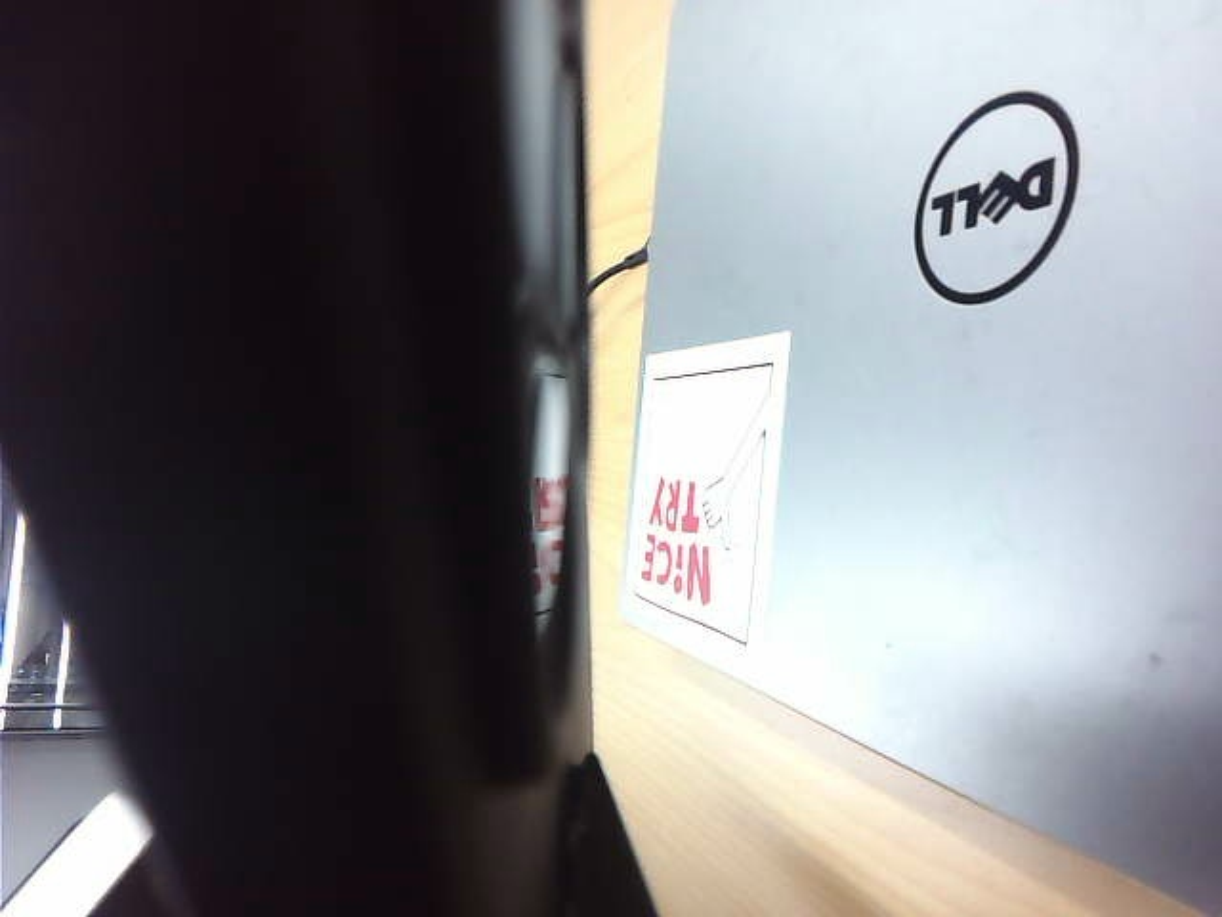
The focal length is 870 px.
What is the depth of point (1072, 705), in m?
0.14
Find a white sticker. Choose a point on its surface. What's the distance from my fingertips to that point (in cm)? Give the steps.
Where the fingertips would meet: pixel (540, 793), depth ≈ 9.6 cm
White sticker: pixel (697, 564), depth ≈ 26.2 cm
Forward = object depth - fingertip depth = 26.2 - 9.6 = 16.6 cm
Right of the fingertips ≈ 3.2 cm
Down from the fingertips ≈ -0.4 cm
Distance = √(forward² + right² + down²) = √(16.6² + 3.2² + (-0.4)²) = 16.9 cm
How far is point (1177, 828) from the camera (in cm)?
12.6
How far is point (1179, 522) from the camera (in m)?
0.13
